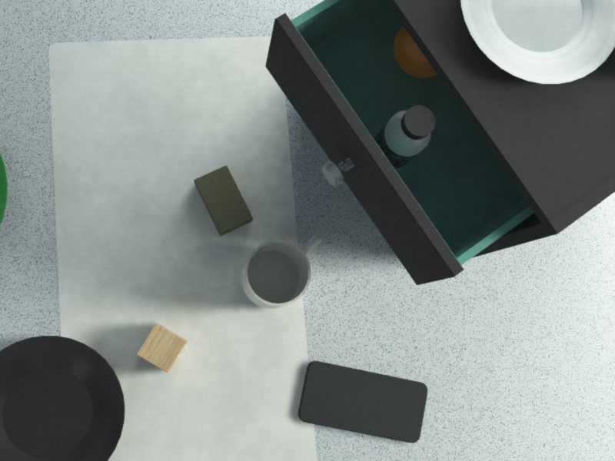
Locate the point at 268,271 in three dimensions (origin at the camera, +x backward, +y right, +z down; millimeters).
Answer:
(-893, -49, 52)

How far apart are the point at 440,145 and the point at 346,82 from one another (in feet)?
0.414

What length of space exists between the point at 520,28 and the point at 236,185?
38.6cm

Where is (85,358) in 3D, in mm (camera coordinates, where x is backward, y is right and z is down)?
(-839, -264, 153)

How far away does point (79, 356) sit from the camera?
0.839 metres

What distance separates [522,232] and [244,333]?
0.367 m

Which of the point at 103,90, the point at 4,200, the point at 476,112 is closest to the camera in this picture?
the point at 476,112

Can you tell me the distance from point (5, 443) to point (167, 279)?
265mm

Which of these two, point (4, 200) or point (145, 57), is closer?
point (4, 200)

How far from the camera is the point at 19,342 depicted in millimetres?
827

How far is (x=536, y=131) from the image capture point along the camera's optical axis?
65.7 cm

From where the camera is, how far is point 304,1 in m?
0.956

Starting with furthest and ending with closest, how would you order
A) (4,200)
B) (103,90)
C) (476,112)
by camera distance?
(103,90) > (4,200) > (476,112)

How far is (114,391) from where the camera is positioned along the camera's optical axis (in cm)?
83.6

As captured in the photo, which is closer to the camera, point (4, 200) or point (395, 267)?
point (4, 200)

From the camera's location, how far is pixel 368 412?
2.891 feet

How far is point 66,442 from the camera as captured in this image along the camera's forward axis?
2.733 feet

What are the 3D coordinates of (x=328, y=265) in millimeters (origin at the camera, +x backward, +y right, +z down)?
(-909, 27, 45)

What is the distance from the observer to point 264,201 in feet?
2.984

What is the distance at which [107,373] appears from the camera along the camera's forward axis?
837 mm

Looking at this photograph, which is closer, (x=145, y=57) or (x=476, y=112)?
(x=476, y=112)

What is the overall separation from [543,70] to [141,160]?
498 millimetres

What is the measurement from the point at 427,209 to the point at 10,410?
0.540m
